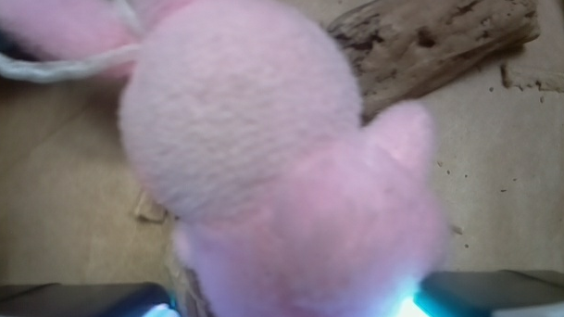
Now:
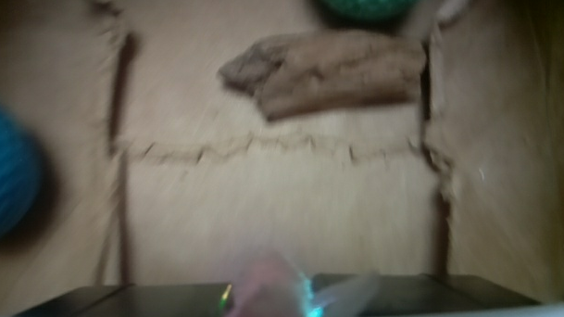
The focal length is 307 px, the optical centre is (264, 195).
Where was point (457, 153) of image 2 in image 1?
out of view
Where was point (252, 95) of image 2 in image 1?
moved
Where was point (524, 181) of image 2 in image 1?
out of view
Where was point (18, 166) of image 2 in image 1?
moved
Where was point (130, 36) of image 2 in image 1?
out of view
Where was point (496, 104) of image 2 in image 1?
out of view
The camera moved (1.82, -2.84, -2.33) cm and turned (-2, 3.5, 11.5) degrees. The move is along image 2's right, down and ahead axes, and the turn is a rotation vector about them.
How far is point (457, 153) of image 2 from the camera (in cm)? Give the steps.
In image 1: out of view, so can't triangulate
Depth ≈ 10.0 cm
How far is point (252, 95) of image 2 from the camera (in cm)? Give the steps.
In image 1: it moved, so can't triangulate
Depth ≈ 9.9 cm
